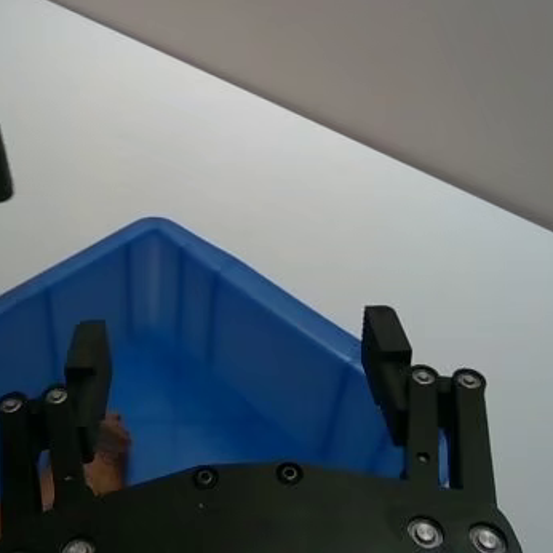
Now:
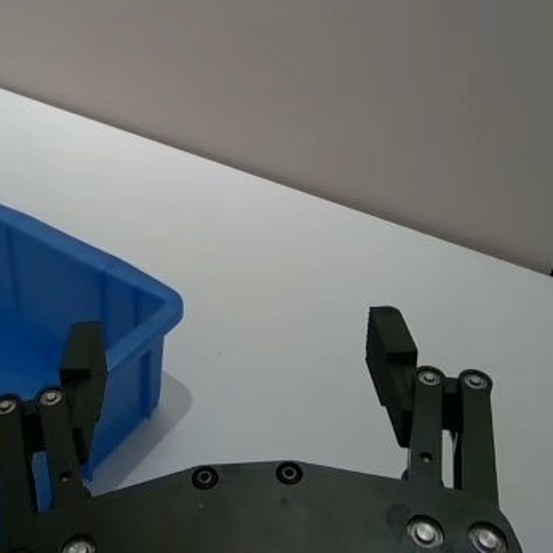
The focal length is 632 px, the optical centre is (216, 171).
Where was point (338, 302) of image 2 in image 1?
out of view
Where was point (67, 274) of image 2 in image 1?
[291, 349]
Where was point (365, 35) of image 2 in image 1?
out of view
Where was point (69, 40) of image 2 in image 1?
[251, 5]
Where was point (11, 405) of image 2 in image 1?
on the gripper
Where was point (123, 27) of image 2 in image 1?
out of view
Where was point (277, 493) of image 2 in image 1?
on the gripper
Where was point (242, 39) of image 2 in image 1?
[484, 24]
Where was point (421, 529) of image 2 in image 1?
on the gripper
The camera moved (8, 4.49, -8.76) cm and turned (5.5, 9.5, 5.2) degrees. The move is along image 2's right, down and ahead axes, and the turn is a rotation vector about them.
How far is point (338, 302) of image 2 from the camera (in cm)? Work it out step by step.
Match in image 1: out of view, so can't triangulate
Depth by eye ~ 44.1 cm
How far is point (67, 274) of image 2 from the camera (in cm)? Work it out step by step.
Match in image 1: (291, 349)
Lens distortion: small
With the camera's turn undone = (291, 349) rotated by (-5.5, -9.5, -5.2) degrees = (206, 412)
Parallax in x = 206 - 67 = 139 px
Pixels from centre = 206 - 216 = -10 px
Depth = (focal length * move right - pixels from centre * move ahead) / parallax = (632 * 8 - (-10) * (-8.76)) / 139 = (5056 - 87.6) / 139 = 4968.4 / 139 = 35.7 cm
